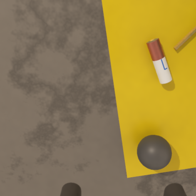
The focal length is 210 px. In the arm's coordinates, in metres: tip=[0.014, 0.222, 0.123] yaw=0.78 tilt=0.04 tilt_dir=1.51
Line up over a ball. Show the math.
Ball: at (154, 152)
Where the gripper would land: (107, 91)
Gap right in the image ≈ 0.053 m
Gap up in the image ≈ -0.061 m
Image right, in the arm's axes = (cos(yaw), sin(yaw)) = (cos(0.78), sin(0.78)) = (0.711, 0.703)
Image up, in the arm's axes = (-sin(yaw), cos(yaw)) = (-0.703, 0.711)
Move = gap right × image right + gap up × image up = 0.053 × (0.711, 0.703) + (-0.061) × (-0.703, 0.711) = (0.081, -0.006) m
Goal = tip + move = (0.014, 0.222) + (0.081, -0.006) = (0.095, 0.216) m
Length of the move = √(0.081² + (-0.006)²) = 0.081 m
Lined up before the move (within 0.02 m)? 0.081 ≥ 0.02, so no
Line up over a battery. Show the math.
Battery: at (159, 60)
Where the gripper would land: (107, 91)
Gap right in the image ≈ 0.056 m
Gap up in the image ≈ 0.041 m
Image right, in the arm's axes = (cos(yaw), sin(yaw)) = (cos(0.78), sin(0.78)) = (0.711, 0.703)
Image up, in the arm's axes = (-sin(yaw), cos(yaw)) = (-0.703, 0.711)
Move = gap right × image right + gap up × image up = 0.056 × (0.711, 0.703) + 0.041 × (-0.703, 0.711) = (0.011, 0.069) m
Goal = tip + move = (0.014, 0.222) + (0.011, 0.069) = (0.025, 0.291) m
Length of the move = √(0.011² + 0.069²) = 0.070 m
Lined up before the move (within 0.02 m)? 0.070 ≥ 0.02, so no
